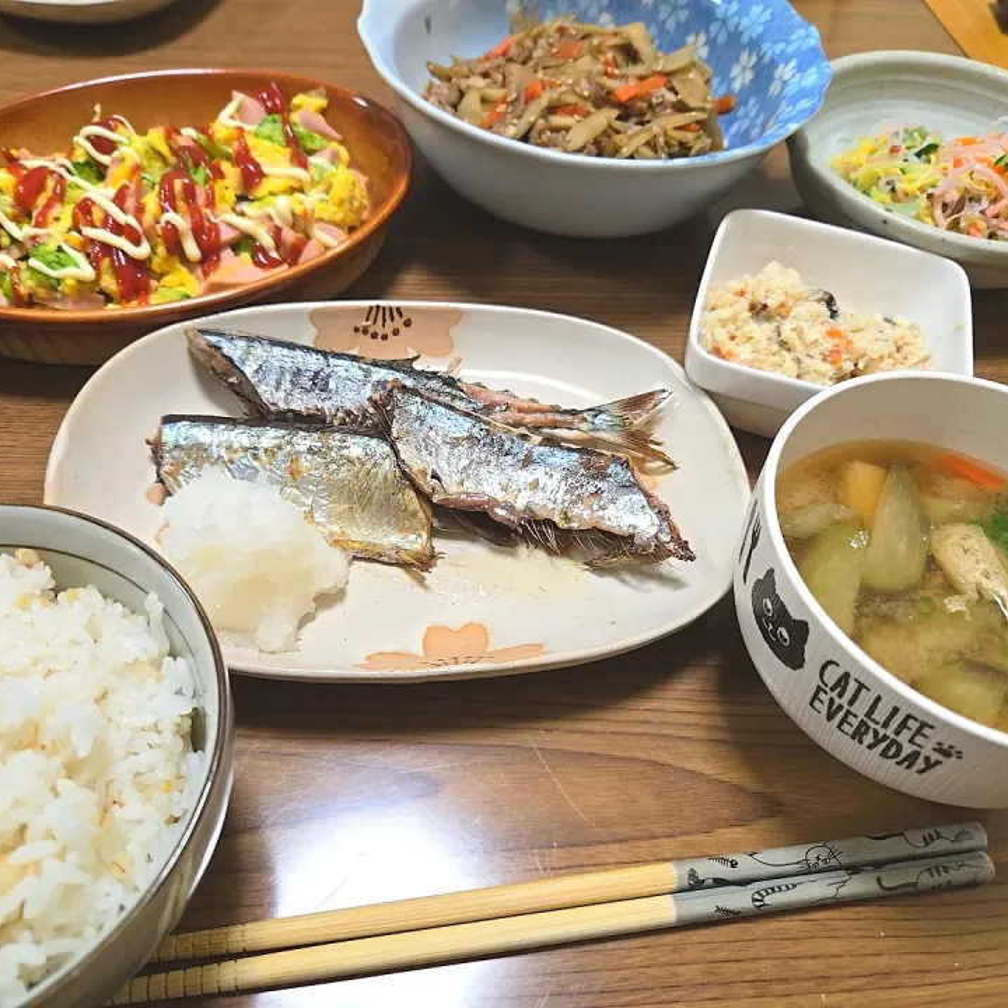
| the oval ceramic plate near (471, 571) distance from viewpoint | 35.0 centimeters |
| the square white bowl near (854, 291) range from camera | 41.3 centimeters |
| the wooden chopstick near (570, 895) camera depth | 27.5 centimeters |
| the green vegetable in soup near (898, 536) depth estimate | 30.6 centimeters |
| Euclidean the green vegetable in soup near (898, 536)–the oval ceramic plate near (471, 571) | 13.2 centimeters |
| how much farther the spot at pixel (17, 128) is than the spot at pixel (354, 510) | 8.4 centimeters |
